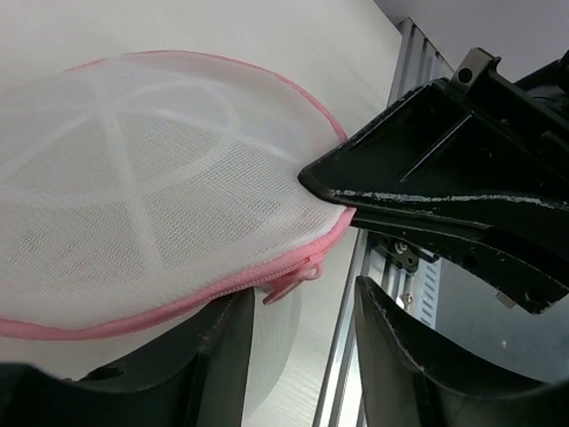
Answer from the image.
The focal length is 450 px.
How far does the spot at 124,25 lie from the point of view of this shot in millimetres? 340
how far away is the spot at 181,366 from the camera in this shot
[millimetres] 77
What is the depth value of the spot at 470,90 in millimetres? 190
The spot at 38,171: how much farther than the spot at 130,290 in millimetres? 23
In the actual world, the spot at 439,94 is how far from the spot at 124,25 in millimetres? 255
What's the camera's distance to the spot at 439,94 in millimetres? 185
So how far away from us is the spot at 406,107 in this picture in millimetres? 183
